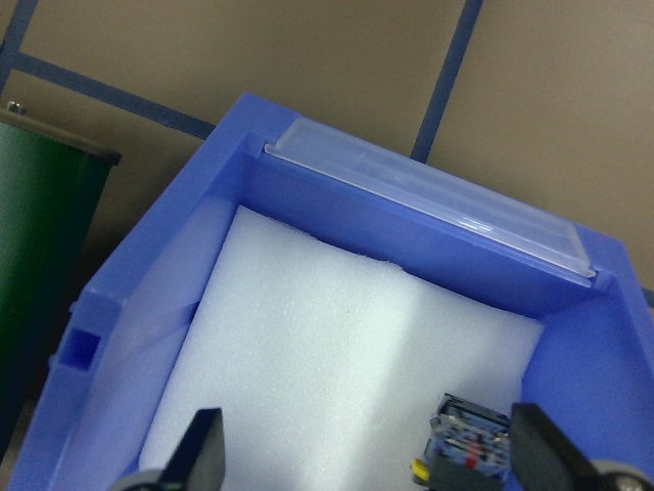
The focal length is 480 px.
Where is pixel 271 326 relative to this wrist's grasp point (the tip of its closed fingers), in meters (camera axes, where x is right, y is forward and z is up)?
(-0.041, 0.078, 0.017)

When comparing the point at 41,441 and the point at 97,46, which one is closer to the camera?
the point at 41,441

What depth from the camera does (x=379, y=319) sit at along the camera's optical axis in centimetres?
24.3

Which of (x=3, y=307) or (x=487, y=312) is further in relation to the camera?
(x=487, y=312)

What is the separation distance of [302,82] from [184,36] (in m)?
0.072

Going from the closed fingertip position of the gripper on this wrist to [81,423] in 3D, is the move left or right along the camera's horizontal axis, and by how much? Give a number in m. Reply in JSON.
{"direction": "left", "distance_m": 0.080}

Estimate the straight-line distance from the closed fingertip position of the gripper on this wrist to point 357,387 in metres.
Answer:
0.082

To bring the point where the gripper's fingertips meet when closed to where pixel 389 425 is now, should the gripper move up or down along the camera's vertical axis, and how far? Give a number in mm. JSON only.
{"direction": "down", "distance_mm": 34}

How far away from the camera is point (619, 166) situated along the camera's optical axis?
0.289 m

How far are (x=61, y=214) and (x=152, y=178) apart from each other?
7.5cm

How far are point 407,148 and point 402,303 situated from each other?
94mm

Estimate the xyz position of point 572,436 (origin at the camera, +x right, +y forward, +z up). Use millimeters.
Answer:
(106, 205, -83)

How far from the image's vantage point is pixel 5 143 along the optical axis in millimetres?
191

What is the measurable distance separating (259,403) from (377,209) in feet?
0.371

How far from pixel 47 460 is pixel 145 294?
50mm

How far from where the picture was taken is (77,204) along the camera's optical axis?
0.200m

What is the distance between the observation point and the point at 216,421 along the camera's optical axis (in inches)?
5.42

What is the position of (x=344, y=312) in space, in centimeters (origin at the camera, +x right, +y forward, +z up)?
(0.8, 24.1, -3.4)

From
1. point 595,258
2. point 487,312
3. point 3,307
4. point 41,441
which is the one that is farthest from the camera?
point 487,312

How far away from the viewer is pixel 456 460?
9.02 inches

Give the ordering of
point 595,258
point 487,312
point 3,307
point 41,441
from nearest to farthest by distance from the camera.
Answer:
point 41,441 → point 3,307 → point 595,258 → point 487,312

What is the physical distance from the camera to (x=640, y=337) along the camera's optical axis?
191 millimetres

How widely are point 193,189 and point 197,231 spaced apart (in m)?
0.018

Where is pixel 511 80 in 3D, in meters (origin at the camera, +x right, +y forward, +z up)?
(0.109, 0.285, 0.099)

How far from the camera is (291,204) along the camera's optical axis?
8.90 inches

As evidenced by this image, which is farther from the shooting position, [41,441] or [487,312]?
[487,312]

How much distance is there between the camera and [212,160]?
18.4cm
